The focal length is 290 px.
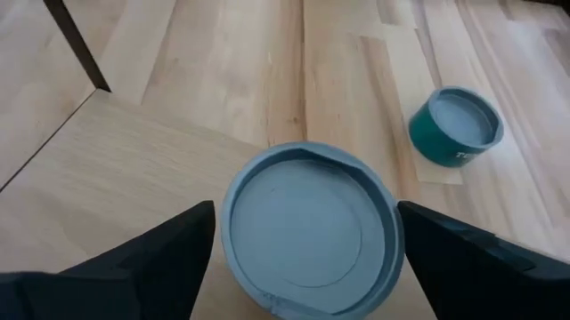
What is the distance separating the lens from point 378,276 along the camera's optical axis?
0.327 feet

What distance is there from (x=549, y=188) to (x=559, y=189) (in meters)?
0.01

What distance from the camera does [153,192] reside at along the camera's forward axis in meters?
0.16

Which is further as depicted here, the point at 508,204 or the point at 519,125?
the point at 519,125

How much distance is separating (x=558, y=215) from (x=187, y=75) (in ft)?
1.11

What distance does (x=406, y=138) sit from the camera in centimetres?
25.6

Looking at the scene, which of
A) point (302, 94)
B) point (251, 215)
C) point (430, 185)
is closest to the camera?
point (251, 215)

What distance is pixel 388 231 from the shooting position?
0.343 ft

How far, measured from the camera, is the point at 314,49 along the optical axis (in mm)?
296

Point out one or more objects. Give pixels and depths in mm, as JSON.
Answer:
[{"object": "shelf board", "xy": [116, 178], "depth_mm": 157}]

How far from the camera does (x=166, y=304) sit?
70 mm

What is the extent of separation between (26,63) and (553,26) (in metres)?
0.60

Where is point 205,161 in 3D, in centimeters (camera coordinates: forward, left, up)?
(17.0, 4.6, 0.0)

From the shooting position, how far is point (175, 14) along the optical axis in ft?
0.96

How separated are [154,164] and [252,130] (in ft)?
0.30

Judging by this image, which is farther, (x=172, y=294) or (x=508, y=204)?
(x=508, y=204)

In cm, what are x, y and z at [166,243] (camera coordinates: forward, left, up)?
(7.0, 2.8, -2.0)

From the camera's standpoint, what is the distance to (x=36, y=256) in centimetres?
13.4
